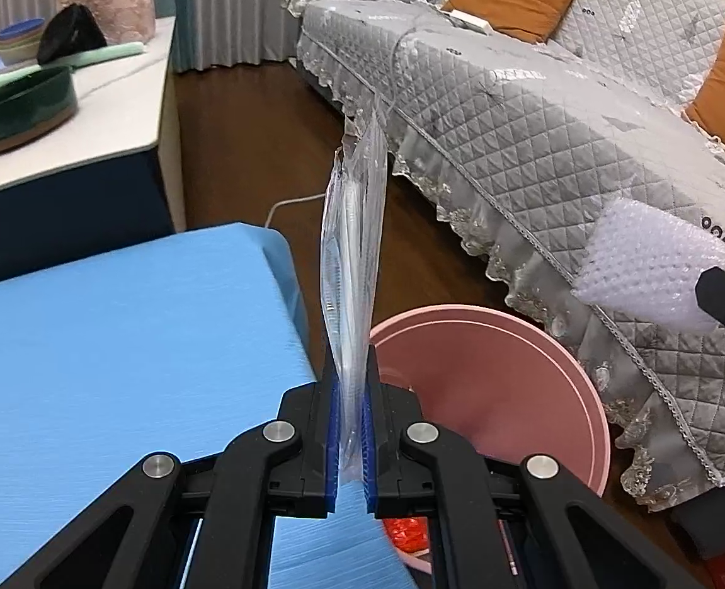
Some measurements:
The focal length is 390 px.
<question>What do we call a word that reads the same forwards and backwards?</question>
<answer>A word that reads the same in both directions is called a palindrome.</answer>
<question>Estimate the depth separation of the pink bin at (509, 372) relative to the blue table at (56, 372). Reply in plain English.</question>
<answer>15.5 centimeters, approximately.</answer>
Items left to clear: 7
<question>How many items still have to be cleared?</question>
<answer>There are 7 items left to clear.</answer>
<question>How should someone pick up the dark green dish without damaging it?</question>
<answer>Hold it firmly by its sides and keep it level so it doesn't slip or knock against anything.</answer>
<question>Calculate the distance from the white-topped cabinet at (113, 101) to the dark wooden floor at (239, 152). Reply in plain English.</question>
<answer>Close to 77.8 centimeters.</answer>
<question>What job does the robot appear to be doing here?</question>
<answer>It seems to be clearing up by putting plastic packaging into a bin.</answer>
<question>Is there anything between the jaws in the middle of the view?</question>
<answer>Yes, they are gripping a crumpled piece of clear plastic packaging.</answer>
